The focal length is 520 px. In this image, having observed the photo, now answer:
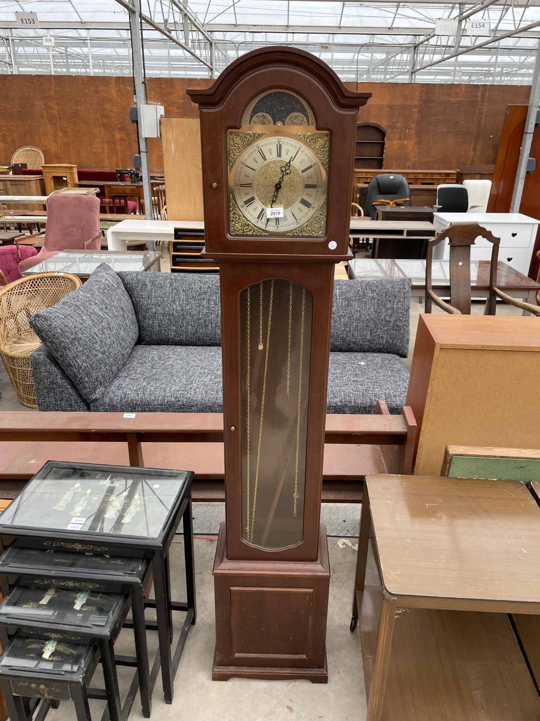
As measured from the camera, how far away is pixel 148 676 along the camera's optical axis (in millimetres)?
1475

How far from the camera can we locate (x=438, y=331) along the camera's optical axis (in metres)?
1.58

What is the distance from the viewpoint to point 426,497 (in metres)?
1.45

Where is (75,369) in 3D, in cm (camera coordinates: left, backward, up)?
(90, -240, -4)

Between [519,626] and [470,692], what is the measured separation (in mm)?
320

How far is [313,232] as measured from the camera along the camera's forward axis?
1168mm

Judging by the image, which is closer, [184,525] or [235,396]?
[235,396]

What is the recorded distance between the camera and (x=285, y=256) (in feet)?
3.89

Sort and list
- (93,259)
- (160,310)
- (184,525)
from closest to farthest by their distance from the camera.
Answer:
(184,525) < (160,310) < (93,259)

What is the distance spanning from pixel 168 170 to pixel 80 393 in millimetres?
3196

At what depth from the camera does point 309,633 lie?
5.20 ft

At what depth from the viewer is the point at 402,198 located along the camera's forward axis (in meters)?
6.77

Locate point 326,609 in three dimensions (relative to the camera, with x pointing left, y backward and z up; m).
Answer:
(-0.17, -1.55, -0.74)

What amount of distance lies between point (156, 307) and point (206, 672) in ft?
6.64

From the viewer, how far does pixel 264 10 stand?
9.45 meters

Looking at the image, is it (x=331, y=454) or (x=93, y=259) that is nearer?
(x=331, y=454)

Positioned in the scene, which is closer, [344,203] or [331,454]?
[344,203]

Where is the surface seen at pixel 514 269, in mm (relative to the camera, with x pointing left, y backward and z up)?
(-2217, -4712, 825)

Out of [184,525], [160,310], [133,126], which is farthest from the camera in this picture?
[133,126]

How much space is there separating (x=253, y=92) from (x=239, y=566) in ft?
4.05

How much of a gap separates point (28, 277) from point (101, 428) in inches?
81.7

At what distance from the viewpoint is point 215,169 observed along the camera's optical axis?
43.8 inches

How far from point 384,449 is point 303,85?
1.54 meters
